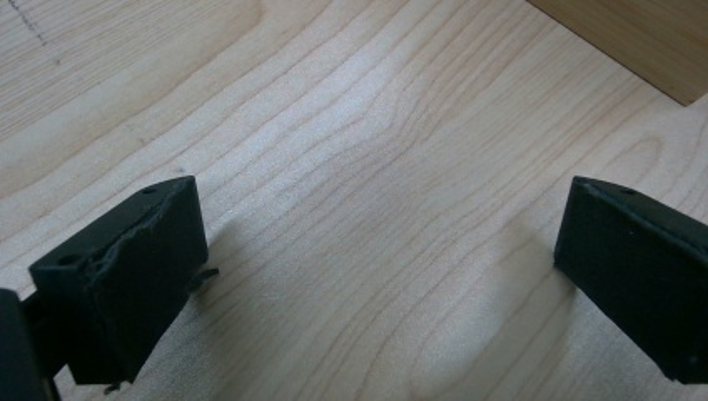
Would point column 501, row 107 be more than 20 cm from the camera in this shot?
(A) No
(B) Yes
A
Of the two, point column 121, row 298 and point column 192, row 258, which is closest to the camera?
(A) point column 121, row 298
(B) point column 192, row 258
A
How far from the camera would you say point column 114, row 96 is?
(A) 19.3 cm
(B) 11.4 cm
B
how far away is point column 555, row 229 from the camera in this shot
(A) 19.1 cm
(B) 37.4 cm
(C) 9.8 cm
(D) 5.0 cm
C
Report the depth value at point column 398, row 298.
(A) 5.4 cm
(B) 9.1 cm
B
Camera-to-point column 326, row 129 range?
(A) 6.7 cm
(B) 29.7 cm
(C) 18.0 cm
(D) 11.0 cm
D
